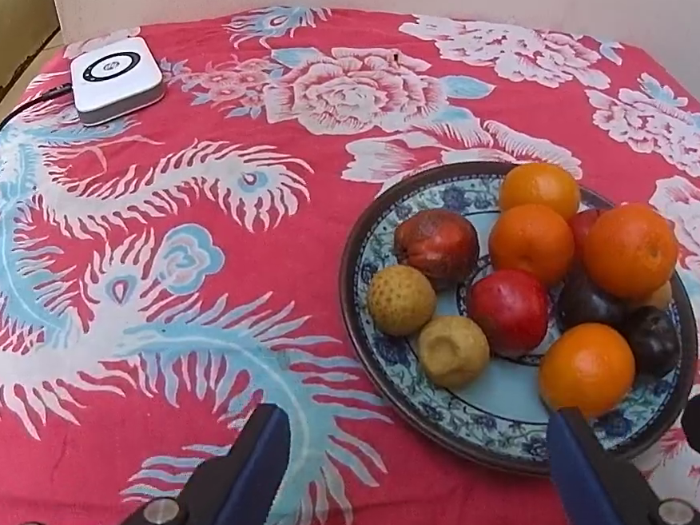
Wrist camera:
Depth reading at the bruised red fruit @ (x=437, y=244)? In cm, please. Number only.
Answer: 17.4
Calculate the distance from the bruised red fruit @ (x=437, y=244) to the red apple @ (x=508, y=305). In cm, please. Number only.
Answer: 3.4
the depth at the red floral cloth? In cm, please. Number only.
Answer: 18.2
